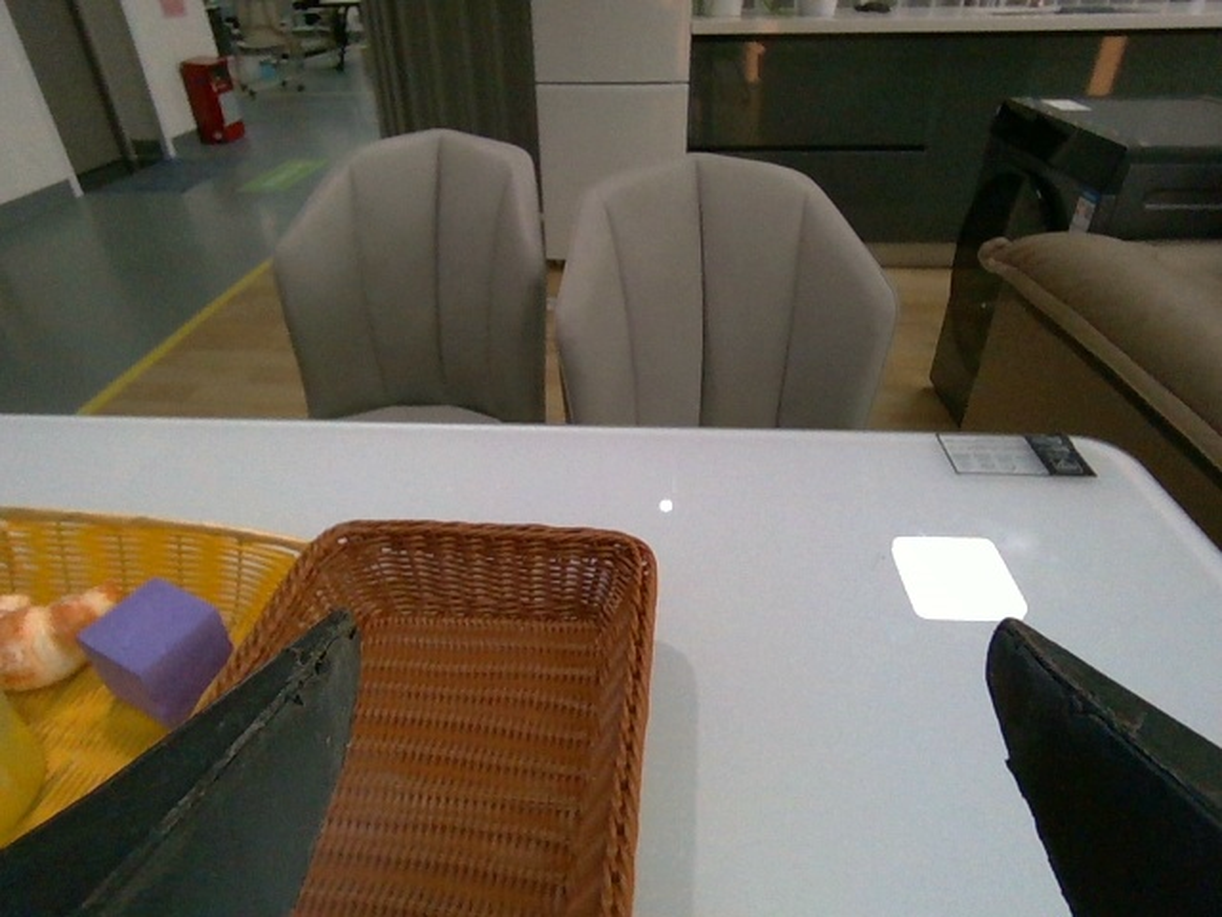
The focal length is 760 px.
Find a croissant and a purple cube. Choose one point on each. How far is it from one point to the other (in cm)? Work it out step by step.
Croissant: at (41, 654), depth: about 50.1 cm
Purple cube: at (159, 648), depth: about 46.0 cm
Difference in the image plane: about 10.5 cm
Depth difference = 50.1 - 46.0 = 4.1 cm
Straight-line distance = sqrt(difference in the image plane^2 + depth difference^2) = sqrt(10.5^2 + 4.1^2) = 11.3 cm
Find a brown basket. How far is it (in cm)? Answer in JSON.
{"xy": [489, 788], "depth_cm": 43.6}
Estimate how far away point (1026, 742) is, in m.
0.091
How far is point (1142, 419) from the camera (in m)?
1.134
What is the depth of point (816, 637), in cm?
55.5
